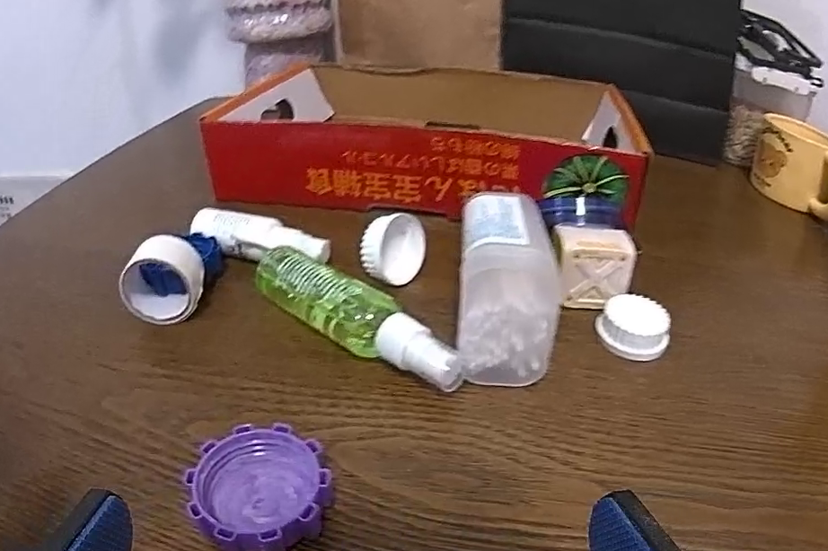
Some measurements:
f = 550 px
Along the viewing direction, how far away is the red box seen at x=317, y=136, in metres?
I'd estimate 0.367 m.

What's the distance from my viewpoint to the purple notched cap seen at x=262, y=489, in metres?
The purple notched cap seen at x=262, y=489 sits about 0.194 m away.

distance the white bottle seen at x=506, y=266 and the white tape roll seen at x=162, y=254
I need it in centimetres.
Straight line: 17.9 cm.

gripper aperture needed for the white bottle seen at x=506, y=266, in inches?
Best guess: 1.7 in.

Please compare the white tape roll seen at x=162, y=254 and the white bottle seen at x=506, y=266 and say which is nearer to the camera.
Looks like the white bottle.

